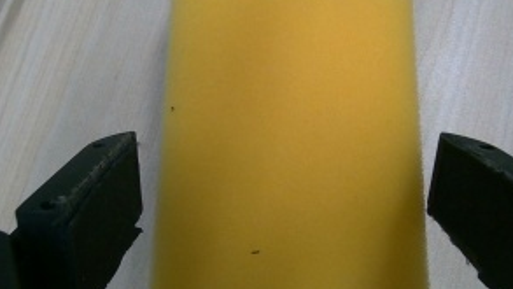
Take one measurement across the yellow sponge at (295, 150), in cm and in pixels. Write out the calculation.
Physical span ≈ 6.6 cm
Opposite edges: (163, 150), (417, 150)
Span in pixels = 417 - 163 = 254 px
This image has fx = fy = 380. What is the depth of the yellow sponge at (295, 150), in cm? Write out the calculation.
Distance = focal length · physical span / span in pixels = 380 · 6.6 / 254 = 9.9 cm
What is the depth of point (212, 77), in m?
0.104
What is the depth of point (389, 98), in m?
0.101
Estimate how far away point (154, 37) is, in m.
0.144
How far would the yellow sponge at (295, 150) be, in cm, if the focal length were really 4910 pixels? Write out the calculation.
Distance = focal length · physical span / span in pixels = 4910 · 6.6 / 254 = 127.6 cm
